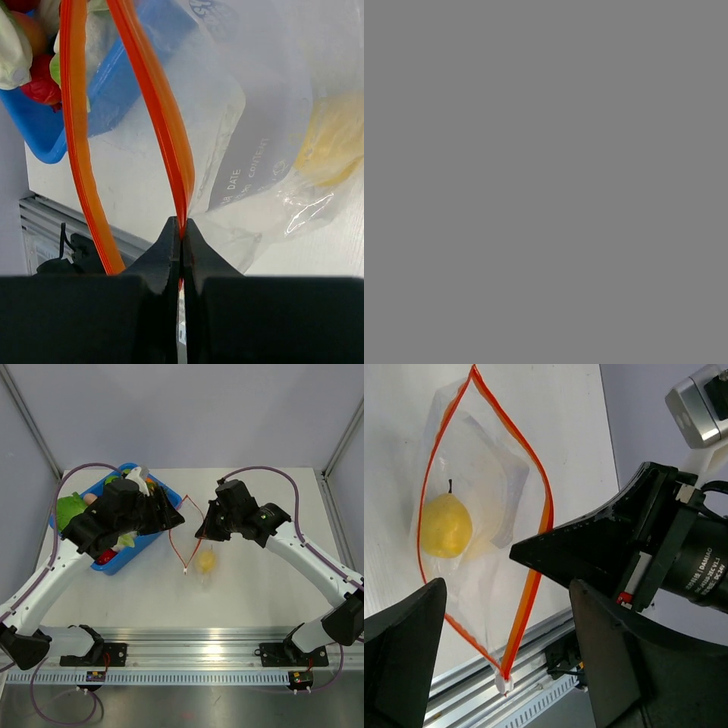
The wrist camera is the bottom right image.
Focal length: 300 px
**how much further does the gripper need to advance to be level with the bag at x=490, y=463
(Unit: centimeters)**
I'd say 35.8 centimeters.

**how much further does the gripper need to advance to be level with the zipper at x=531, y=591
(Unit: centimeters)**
I'd say 5.0 centimeters.

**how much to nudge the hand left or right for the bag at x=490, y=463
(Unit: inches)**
About 1.6 inches to the left.

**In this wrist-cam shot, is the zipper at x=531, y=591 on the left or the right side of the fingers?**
Right, judging by the image.

